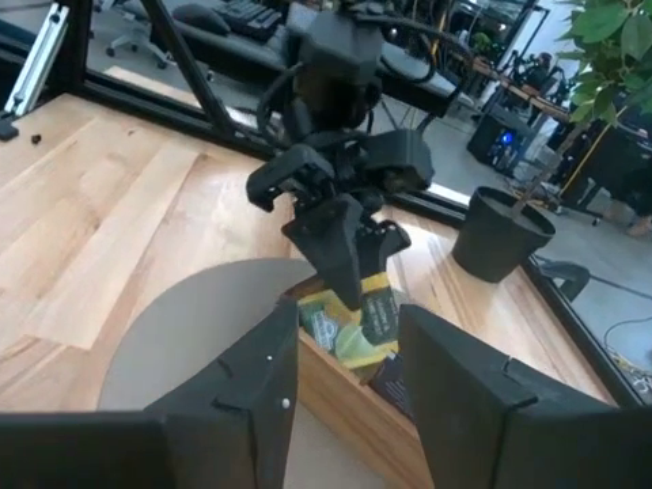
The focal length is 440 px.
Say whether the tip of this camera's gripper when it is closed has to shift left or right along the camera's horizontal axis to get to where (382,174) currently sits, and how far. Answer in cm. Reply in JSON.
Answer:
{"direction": "right", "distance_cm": 3.7}

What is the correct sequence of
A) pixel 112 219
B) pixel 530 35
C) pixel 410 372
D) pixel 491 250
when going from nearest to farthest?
pixel 410 372 → pixel 112 219 → pixel 491 250 → pixel 530 35

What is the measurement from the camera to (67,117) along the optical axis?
0.539 metres

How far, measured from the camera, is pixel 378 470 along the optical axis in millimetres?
297

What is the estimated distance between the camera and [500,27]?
4917 mm

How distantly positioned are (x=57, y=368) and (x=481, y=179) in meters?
4.249

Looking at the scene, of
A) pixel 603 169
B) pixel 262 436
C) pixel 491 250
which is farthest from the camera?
pixel 603 169

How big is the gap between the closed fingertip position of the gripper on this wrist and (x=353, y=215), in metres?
0.212

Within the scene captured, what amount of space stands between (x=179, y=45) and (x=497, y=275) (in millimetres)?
523

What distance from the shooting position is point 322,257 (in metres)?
0.321

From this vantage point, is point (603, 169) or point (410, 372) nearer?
point (410, 372)

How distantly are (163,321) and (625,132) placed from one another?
4.726 metres

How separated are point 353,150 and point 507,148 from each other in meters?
4.863

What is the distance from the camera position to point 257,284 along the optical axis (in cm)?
41.6

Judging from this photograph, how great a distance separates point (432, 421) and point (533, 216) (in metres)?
0.608

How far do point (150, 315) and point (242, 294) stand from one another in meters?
0.087

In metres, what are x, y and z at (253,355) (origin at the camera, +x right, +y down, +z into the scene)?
(-0.012, 0.019, 0.075)

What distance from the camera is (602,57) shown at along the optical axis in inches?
18.54

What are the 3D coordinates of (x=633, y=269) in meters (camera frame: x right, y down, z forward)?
(2.557, 0.210, 3.716)

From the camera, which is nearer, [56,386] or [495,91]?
[56,386]

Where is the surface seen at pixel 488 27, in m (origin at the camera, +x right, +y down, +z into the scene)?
(1.828, -2.442, 5.017)

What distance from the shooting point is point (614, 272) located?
3.475 m

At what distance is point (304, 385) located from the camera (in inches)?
12.43

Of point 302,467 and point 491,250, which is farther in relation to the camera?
point 491,250

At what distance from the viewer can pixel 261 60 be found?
92.8 cm

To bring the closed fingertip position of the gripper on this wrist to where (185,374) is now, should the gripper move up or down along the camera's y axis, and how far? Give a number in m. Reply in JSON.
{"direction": "down", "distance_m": 0.072}

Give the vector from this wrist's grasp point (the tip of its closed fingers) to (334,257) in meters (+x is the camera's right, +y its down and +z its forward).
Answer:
(-0.001, -0.010, 0.208)
